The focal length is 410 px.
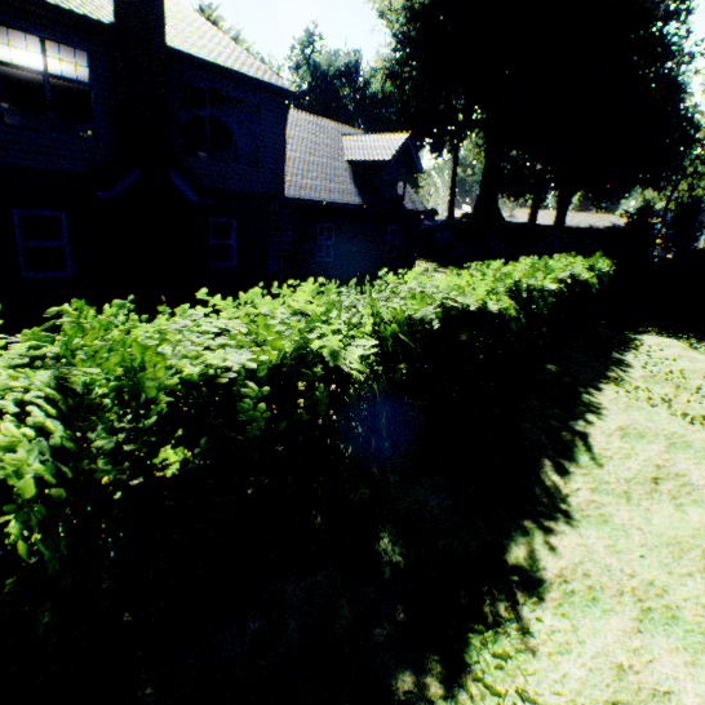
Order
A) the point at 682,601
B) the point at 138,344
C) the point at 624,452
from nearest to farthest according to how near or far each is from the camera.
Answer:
the point at 138,344
the point at 682,601
the point at 624,452

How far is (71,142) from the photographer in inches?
391

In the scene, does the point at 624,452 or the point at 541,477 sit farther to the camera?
the point at 624,452

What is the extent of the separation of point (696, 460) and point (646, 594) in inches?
137

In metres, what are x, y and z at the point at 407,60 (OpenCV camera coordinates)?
(5.77, -30.82, 41.63)

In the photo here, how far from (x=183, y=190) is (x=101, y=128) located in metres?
2.31

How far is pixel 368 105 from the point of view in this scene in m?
55.6

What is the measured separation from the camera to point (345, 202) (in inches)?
687

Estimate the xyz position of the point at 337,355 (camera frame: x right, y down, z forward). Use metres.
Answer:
(-0.14, 0.01, 3.88)

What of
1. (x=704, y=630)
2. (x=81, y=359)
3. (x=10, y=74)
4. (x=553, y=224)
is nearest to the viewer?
(x=81, y=359)

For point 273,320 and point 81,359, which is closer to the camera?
point 81,359

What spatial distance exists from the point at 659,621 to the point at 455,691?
7.37ft

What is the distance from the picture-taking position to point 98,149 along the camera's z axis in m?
10.4

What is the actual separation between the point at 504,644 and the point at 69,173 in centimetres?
1259

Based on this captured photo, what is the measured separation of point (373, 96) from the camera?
2181 inches

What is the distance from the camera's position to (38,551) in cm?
251

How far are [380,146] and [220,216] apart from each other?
10089 mm

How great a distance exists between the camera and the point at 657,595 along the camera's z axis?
4.44 metres

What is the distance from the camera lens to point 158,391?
280 centimetres

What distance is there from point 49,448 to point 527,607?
14.5ft

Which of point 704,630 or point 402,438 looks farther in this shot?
point 402,438

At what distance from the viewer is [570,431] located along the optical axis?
7.18 metres

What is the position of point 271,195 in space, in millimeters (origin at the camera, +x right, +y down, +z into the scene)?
(-2924, -5757, 14777)
